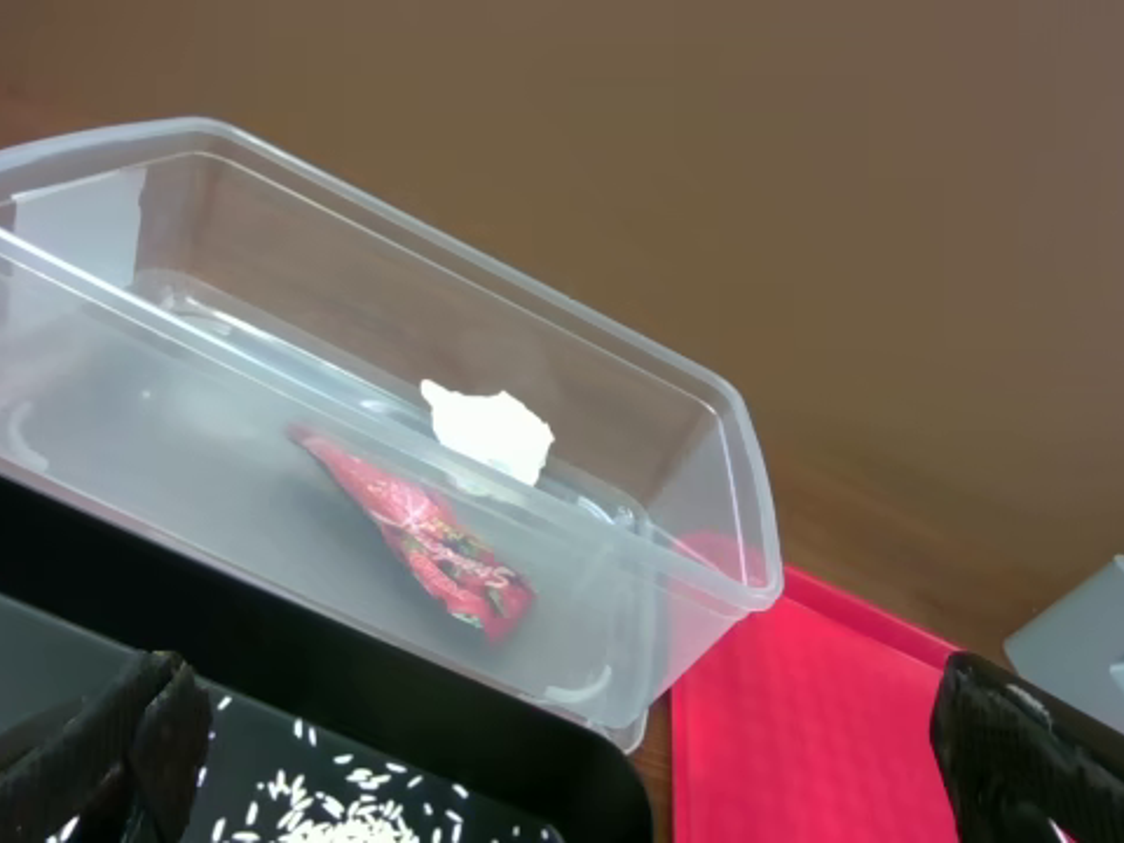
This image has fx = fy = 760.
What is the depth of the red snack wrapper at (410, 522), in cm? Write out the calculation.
True size ~ 10.0 cm
Endpoints: (321, 436), (516, 625)
Apparent size = sqrt((516 - 321)**2 + (625 - 436)**2) = 272 px
Distance = focal length * true size / apparent size = 760 * 10.0 / 272 = 27.9 cm
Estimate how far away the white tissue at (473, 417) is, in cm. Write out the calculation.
True size ~ 7.0 cm
Endpoints: (422, 394), (547, 452)
Apparent size = sqrt((547 - 422)**2 + (452 - 394)**2) = 138 px
Distance = focal length * true size / apparent size = 760 * 7.0 / 138 = 38.6 cm
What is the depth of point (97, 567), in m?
0.24
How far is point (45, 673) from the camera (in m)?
0.23
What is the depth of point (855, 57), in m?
0.52
